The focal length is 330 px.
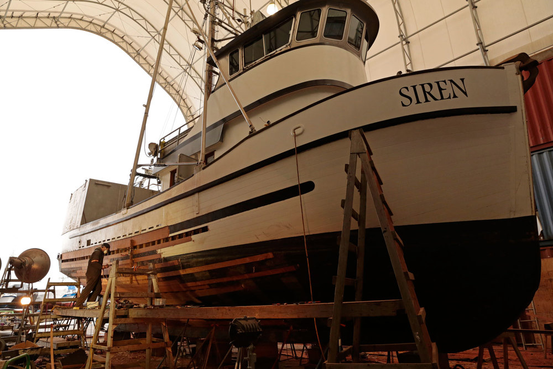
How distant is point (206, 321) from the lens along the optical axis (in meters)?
5.11

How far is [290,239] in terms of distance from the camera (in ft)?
13.0

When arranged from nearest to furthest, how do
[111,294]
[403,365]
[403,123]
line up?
[403,365]
[403,123]
[111,294]

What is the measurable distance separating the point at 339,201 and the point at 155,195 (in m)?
3.86

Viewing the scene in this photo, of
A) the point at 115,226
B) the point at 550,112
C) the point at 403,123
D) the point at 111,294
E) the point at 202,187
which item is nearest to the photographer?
the point at 403,123

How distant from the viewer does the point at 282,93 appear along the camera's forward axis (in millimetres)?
5281

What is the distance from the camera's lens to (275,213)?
4.05 m

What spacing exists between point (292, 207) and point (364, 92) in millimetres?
1534

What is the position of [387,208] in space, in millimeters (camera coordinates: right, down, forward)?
(1033, 221, 3055)

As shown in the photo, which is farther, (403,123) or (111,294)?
(111,294)

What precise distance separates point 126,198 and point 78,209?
381 cm

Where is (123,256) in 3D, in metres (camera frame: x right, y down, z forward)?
(-3.17, 1.49, 6.77)

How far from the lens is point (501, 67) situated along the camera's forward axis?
3391 mm

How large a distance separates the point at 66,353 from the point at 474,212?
7142 mm

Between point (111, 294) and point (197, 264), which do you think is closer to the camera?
point (111, 294)

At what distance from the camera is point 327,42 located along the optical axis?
5.33m

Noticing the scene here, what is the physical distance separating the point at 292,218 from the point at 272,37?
3544 mm

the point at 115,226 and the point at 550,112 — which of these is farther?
the point at 550,112

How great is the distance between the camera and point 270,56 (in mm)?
5691

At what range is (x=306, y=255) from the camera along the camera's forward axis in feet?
12.1

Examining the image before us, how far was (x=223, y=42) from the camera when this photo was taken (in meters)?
18.6

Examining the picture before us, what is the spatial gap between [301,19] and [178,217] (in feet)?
12.7

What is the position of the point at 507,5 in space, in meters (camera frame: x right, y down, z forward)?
(7.42, -5.74, 10.52)
